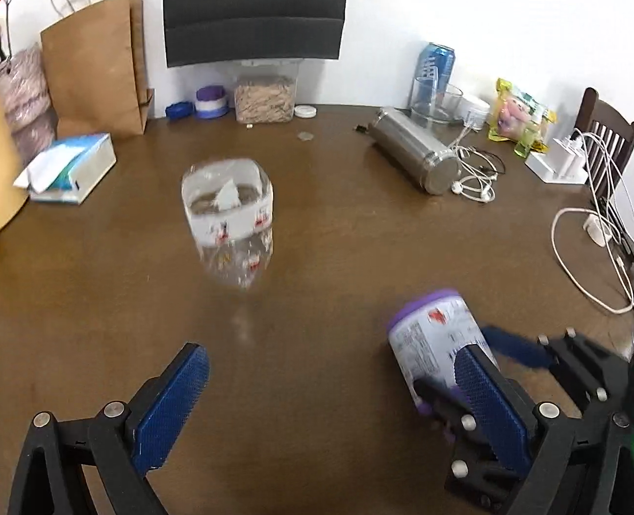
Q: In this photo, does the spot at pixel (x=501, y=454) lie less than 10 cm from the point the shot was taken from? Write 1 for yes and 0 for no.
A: 1
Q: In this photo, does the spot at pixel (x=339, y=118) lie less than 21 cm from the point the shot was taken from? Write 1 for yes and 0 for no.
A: 0
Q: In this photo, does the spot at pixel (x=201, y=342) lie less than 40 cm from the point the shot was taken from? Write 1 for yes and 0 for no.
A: 1
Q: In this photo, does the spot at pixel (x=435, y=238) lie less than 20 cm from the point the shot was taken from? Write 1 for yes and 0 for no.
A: 0
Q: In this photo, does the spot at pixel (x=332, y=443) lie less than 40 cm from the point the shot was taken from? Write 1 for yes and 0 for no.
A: 1
